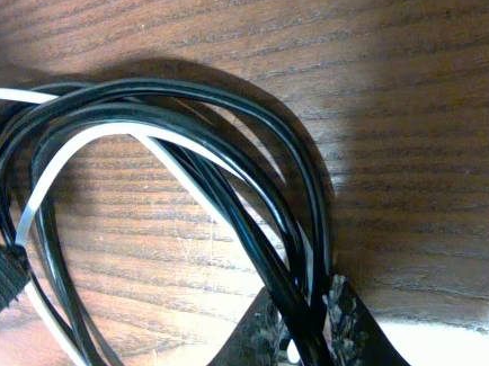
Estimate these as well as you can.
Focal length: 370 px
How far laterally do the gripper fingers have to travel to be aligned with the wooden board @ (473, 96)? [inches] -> 1.3 to the right
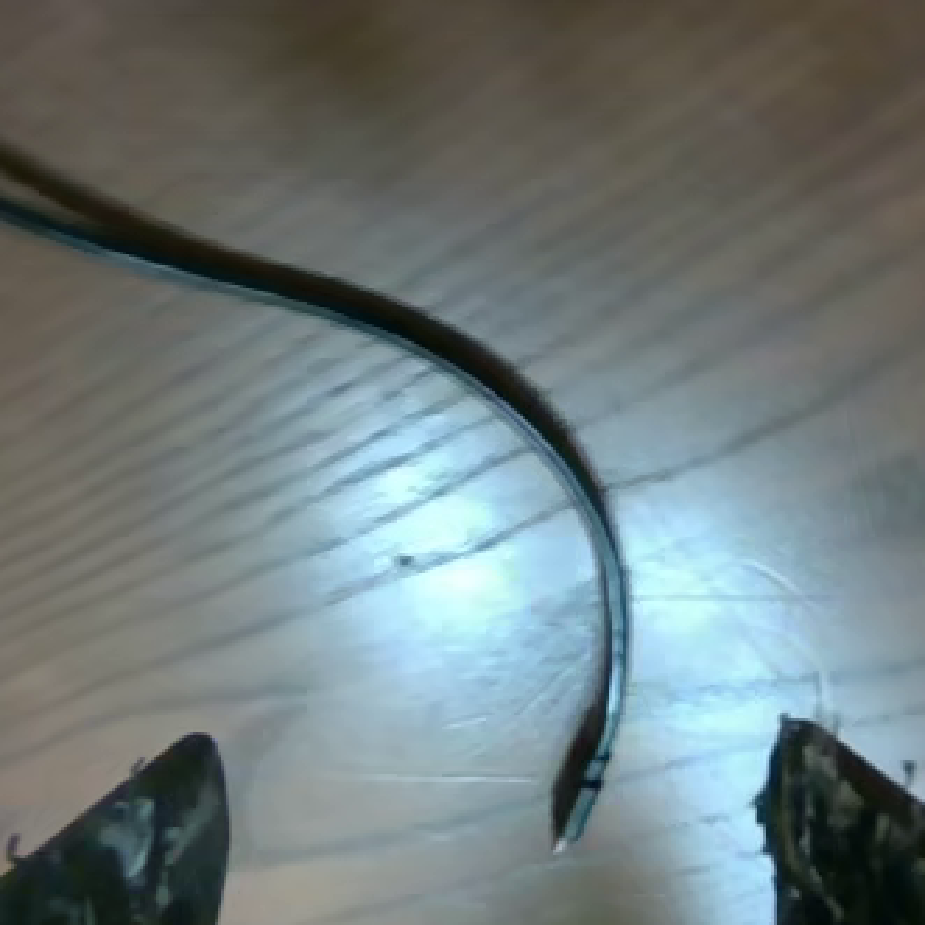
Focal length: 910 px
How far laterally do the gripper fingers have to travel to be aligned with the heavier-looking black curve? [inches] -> 2.2 to the left
